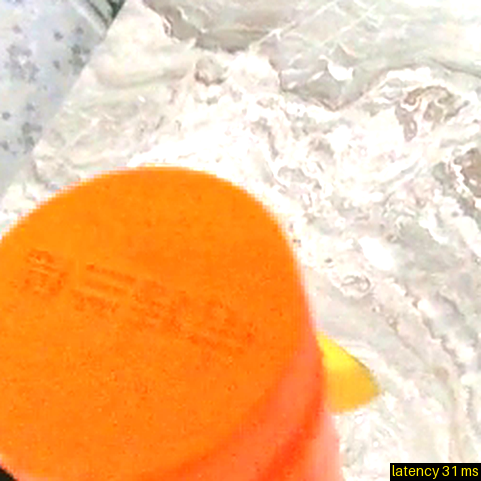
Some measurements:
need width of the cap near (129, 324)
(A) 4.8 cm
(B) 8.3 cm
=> (A)
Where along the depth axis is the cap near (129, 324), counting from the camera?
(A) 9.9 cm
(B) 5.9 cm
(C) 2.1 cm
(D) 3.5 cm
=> (A)
